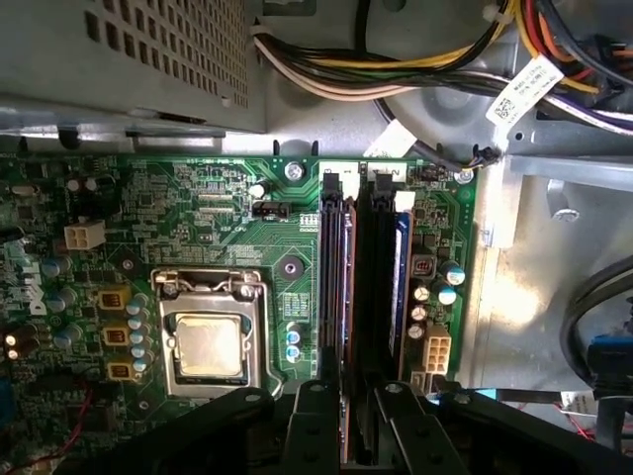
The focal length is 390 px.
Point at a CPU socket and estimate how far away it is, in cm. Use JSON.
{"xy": [214, 311], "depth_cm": 17.8}
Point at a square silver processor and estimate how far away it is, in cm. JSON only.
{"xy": [208, 336], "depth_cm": 18.2}
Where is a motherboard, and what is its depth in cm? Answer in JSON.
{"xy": [170, 282], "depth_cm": 17.7}
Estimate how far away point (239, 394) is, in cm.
10.5
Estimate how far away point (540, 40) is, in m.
0.123
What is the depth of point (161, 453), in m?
0.078
